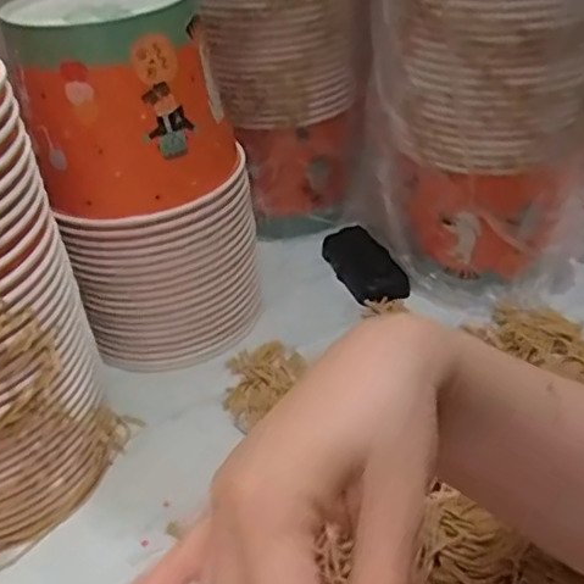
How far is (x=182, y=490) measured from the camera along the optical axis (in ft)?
1.574

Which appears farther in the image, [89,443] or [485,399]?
[89,443]

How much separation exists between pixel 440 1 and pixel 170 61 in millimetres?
189

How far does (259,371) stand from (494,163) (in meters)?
0.242

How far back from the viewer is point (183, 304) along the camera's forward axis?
1.815 feet

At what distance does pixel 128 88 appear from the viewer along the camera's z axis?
45.3cm

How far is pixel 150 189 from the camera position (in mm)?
489

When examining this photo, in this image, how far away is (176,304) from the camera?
0.551m

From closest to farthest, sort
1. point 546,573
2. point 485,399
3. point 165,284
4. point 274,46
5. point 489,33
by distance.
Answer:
1. point 485,399
2. point 546,573
3. point 489,33
4. point 165,284
5. point 274,46

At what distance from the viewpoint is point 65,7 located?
495 millimetres

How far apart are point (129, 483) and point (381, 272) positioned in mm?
282

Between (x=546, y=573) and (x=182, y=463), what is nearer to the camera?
(x=546, y=573)

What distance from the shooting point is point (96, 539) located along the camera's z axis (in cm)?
46.2

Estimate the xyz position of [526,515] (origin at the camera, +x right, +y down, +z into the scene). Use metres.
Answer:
(0.106, 0.101, 0.314)

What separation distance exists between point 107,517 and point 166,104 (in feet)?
0.917

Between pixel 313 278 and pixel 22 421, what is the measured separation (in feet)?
1.057

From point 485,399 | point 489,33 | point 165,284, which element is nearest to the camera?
point 485,399

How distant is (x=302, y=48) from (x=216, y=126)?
136 millimetres

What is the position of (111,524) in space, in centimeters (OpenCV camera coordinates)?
(-11.9, 15.3, 47.1)

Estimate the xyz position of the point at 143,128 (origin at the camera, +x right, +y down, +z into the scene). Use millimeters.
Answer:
(-100, -110, 468)

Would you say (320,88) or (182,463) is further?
(320,88)

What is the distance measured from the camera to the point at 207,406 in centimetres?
54.4

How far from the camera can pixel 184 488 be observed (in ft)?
1.576
